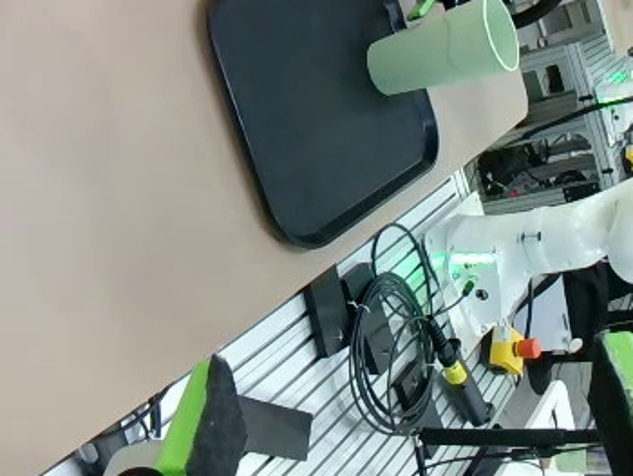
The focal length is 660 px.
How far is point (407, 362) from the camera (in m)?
0.951
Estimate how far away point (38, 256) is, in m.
0.387
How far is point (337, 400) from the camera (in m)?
0.816
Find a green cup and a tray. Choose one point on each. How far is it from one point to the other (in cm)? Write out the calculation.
Green cup: at (469, 42), depth ≈ 67.8 cm
Tray: at (331, 145), depth ≈ 66.6 cm
Offset across the image ≈ 18.1 cm
Depth offset = 67.8 - 66.6 = 1.2 cm
Distance = √(offset across the image² + depth offset²) = √(18.1² + 1.2²) = 18.1 cm
